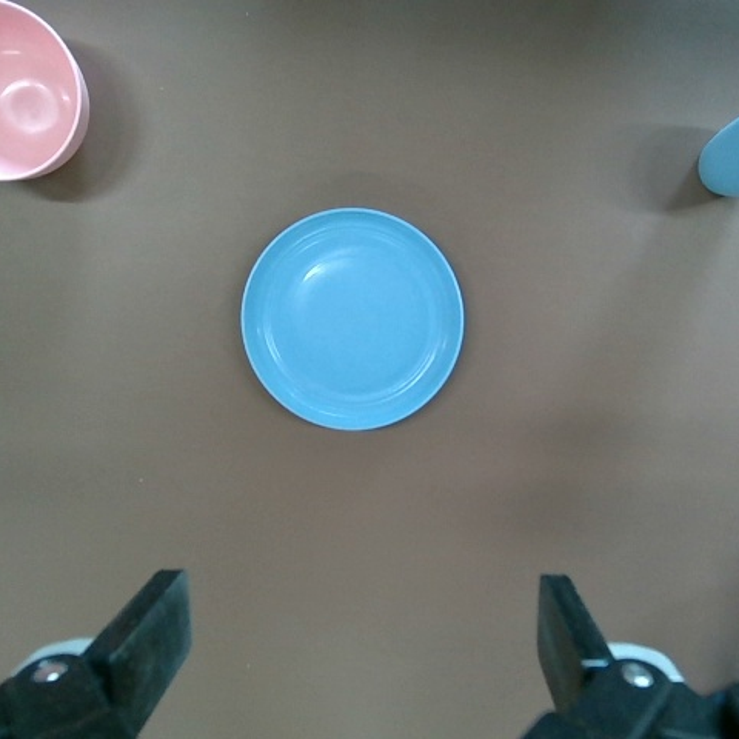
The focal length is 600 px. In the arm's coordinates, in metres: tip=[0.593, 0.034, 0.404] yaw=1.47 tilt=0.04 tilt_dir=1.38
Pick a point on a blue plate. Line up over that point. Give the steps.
Blue plate: pixel (354, 319)
Going straight down, the gripper lands at: (376, 385)
Gap right in the picture ≈ -0.019 m
Gap up in the picture ≈ 0.062 m
Picture right, in the arm's axes = (cos(yaw), sin(yaw)) = (cos(1.47), sin(1.47)) = (0.101, 0.995)
Picture up, in the arm's axes = (-sin(yaw), cos(yaw)) = (-0.995, 0.101)
Move = gap right × picture right + gap up × picture up = -0.019 × (0.101, 0.995) + 0.062 × (-0.995, 0.101) = (-0.064, -0.013) m
Target = tip + move = (0.593, 0.034) + (-0.064, -0.013) = (0.529, 0.021) m
Length of the move = √((-0.064)² + (-0.013)²) = 0.065 m
Lined up already (within 0.02 m)? 0.065 ≥ 0.02, so no
